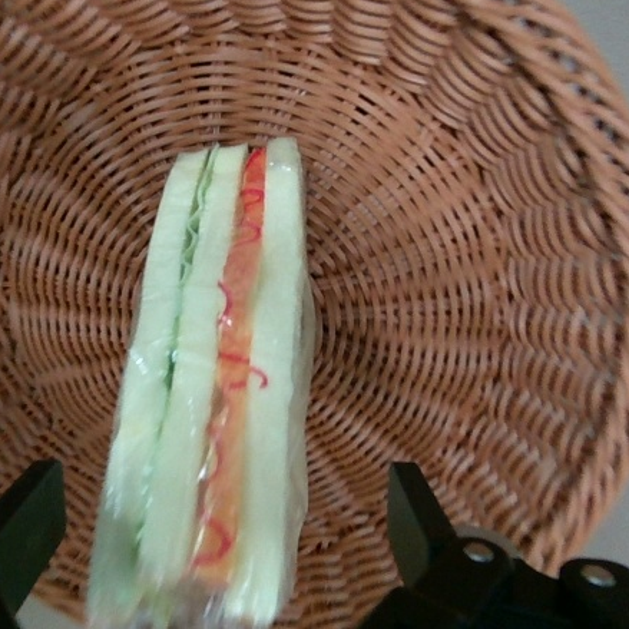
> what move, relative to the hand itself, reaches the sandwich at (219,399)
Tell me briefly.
Estimate: 0.2 cm to the left, 2.4 cm up and 0.6 cm back.
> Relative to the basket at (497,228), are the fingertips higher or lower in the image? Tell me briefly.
In the image, the fingertips appear lower than the basket at (497,228).
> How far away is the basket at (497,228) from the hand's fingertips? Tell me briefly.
Around 13.7 cm to the basket at (497,228).
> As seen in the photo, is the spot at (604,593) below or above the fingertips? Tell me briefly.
In the photo, the spot at (604,593) is below the fingertips.
